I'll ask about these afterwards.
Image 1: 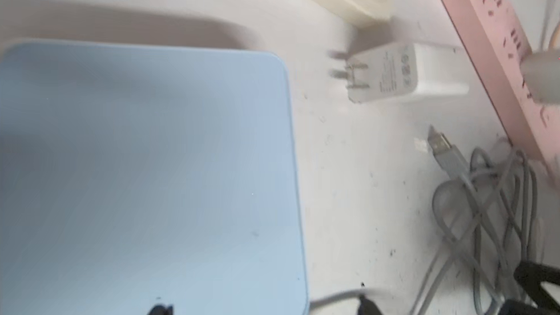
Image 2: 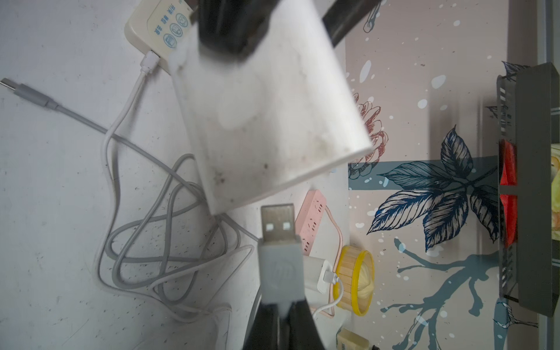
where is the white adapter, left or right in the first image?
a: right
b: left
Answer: a
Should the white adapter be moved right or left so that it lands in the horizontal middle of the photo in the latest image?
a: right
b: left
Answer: a
